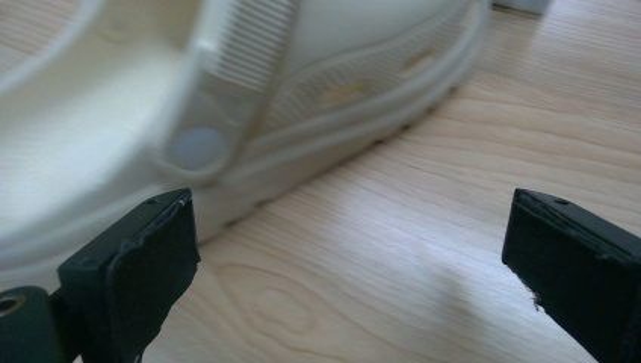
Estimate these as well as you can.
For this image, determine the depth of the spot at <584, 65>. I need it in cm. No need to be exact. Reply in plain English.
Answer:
16 cm.
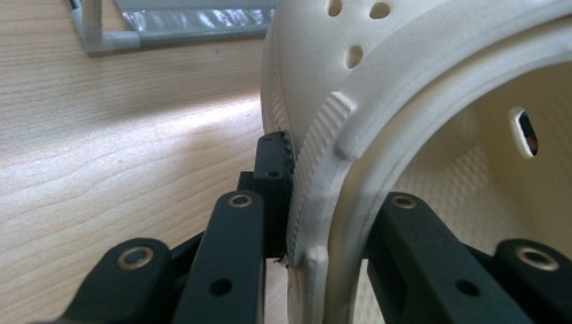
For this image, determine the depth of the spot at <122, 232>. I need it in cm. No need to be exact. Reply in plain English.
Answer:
18 cm.
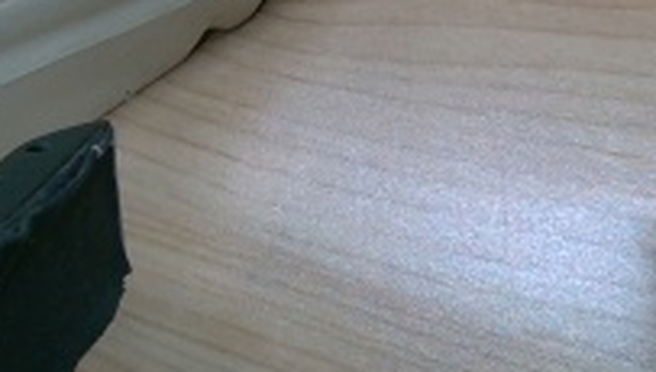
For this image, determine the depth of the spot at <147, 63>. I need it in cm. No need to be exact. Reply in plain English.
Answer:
13 cm.
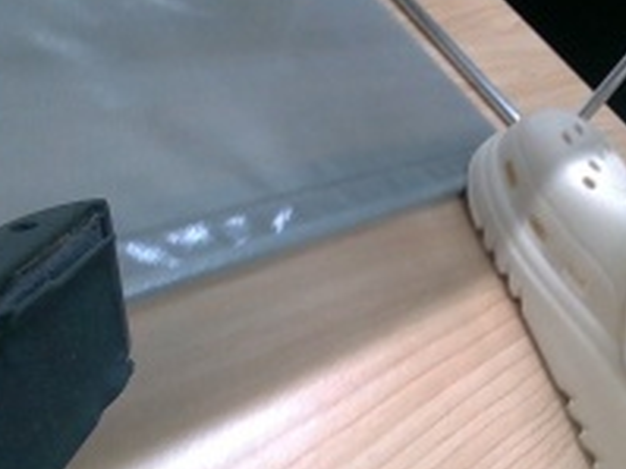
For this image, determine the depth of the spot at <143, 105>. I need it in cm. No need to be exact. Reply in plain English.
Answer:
34 cm.
